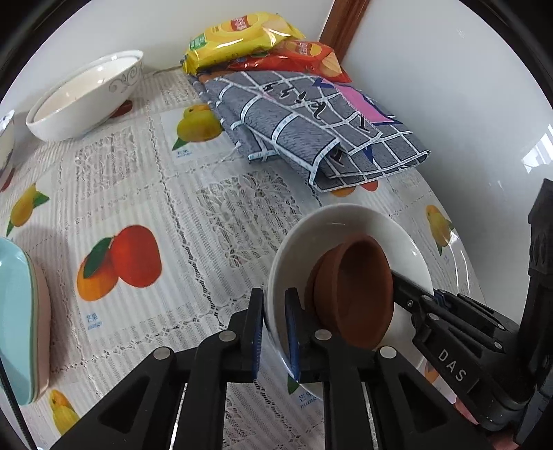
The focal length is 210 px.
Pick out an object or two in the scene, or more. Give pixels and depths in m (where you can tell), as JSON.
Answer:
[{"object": "brown clay dish", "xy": [356, 294], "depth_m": 0.125}, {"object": "folded grey checked cloth", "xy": [311, 121], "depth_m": 0.149}, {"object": "large white bowl", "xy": [86, 100]}]

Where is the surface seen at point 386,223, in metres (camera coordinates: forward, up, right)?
(0.127, 0.012, 0.076)

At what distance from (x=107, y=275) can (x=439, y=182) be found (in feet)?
1.823

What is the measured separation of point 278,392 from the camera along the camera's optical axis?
124 millimetres

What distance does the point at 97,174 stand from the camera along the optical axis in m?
0.154

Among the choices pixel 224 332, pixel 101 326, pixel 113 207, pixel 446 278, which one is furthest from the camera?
pixel 446 278

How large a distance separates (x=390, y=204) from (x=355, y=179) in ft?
0.186

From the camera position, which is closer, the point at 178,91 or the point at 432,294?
the point at 432,294

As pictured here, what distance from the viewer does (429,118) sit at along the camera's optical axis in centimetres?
29.4

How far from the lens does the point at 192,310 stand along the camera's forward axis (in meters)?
0.136

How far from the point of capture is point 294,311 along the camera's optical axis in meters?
0.089

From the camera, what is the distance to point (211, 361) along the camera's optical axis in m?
0.060

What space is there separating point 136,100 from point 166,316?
0.294 m

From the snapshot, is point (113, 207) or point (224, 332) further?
point (113, 207)

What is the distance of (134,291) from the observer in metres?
0.129

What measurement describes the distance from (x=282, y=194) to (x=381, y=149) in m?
0.155

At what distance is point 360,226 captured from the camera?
0.131 meters

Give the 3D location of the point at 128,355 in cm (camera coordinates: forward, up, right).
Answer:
(10.9, -8.2, -10.4)
